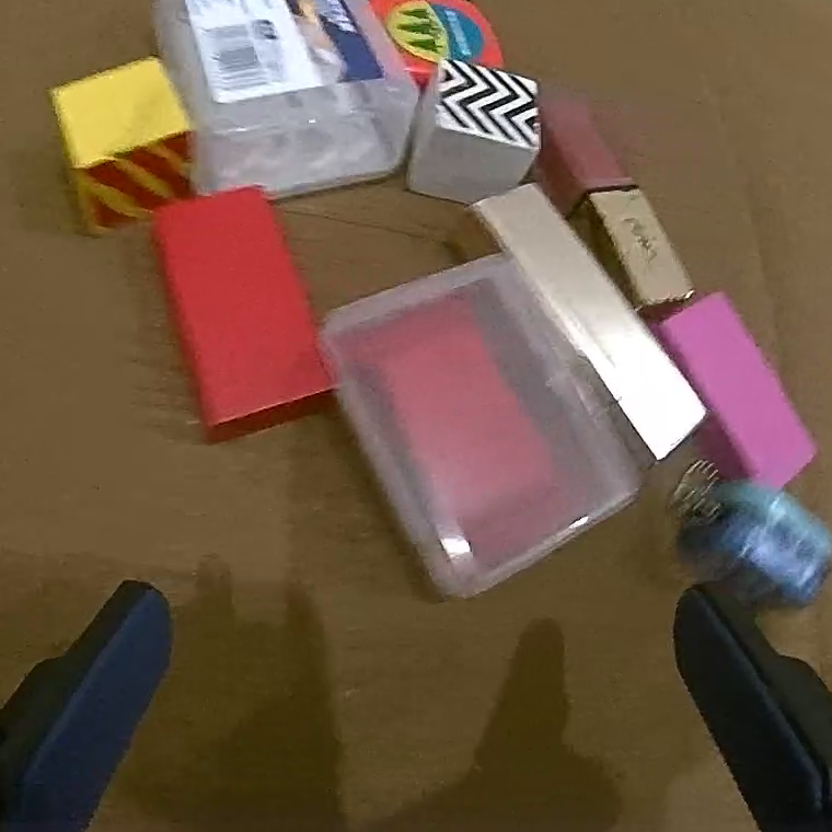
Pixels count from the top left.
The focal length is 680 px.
In terms of the image's left and right, which way does the black-and-white zigzag box at (x=480, y=130) go to reach the red box at (x=239, y=311)? Answer: Left
At a 0.7 inches opening, is the black-and-white zigzag box at (x=480, y=130) narrow enough for the gripper fingers? Answer yes or no. Answer: No
Relative to the photo, should the red box at (x=239, y=311) be pushed down or up so it arrives at the black-and-white zigzag box at (x=480, y=130)? Answer: Up
Does the red box at (x=239, y=311) measure wider than 3 inches? Answer yes or no. Answer: No
